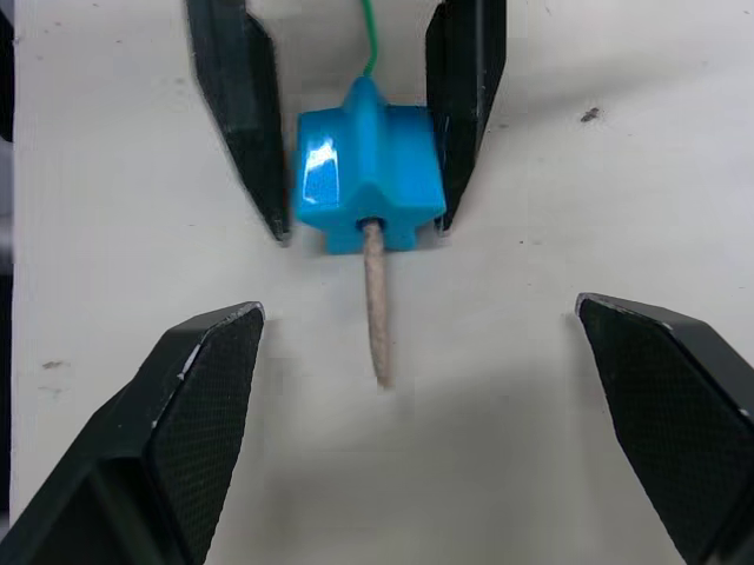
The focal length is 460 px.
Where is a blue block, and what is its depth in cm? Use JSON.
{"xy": [368, 158], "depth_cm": 9.8}
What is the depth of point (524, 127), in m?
0.132
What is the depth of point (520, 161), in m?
0.128
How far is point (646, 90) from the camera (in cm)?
13.8
